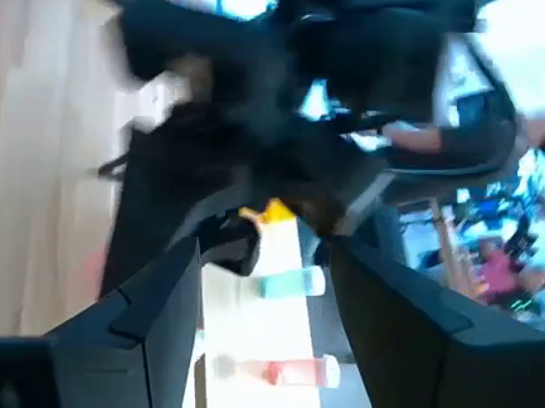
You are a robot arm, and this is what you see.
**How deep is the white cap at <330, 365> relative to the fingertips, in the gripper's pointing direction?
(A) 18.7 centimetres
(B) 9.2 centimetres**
A

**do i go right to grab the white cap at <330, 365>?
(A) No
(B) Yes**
B

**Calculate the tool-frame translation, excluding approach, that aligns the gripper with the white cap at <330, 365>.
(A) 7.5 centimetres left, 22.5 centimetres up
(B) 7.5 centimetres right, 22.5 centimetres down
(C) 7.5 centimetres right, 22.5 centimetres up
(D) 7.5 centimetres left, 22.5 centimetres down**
B

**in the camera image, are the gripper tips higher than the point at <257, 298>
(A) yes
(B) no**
A

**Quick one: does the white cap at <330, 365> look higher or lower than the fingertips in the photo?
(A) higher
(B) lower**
B

